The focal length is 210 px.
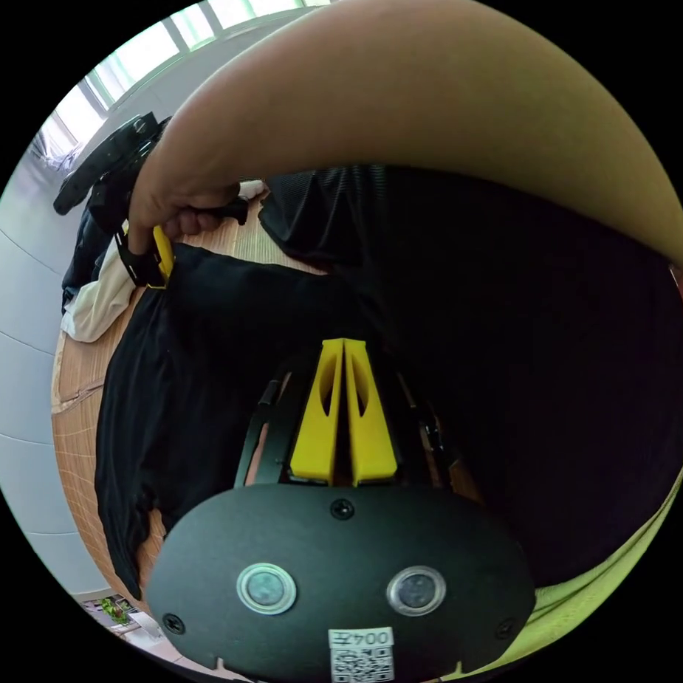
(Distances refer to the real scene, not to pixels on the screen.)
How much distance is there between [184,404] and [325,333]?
0.705ft

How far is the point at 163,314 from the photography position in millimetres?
261

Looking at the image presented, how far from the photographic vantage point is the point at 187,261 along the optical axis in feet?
0.943

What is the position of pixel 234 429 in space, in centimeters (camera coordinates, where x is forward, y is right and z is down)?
(21.3, -12.6, 10.2)

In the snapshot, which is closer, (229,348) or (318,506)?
(318,506)

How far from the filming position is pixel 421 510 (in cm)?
4.2

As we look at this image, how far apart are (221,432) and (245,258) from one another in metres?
0.250

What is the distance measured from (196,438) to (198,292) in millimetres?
206

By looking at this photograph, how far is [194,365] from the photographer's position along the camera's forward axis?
23.6 cm

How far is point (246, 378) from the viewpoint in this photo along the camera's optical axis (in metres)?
0.228

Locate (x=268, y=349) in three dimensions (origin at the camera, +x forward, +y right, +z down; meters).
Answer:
(0.231, -0.084, 0.009)

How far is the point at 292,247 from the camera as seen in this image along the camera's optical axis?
268mm

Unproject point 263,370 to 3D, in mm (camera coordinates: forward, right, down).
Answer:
(227, -88, 32)

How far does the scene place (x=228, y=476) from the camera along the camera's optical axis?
0.198m

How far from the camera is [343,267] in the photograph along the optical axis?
25.7cm

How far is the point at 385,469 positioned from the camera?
60 millimetres

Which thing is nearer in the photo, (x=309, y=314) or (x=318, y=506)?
(x=318, y=506)

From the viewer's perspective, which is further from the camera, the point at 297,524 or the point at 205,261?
the point at 205,261

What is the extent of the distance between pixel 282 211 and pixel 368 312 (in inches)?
8.22

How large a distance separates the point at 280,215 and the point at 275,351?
216 mm

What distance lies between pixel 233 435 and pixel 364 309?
0.692 ft
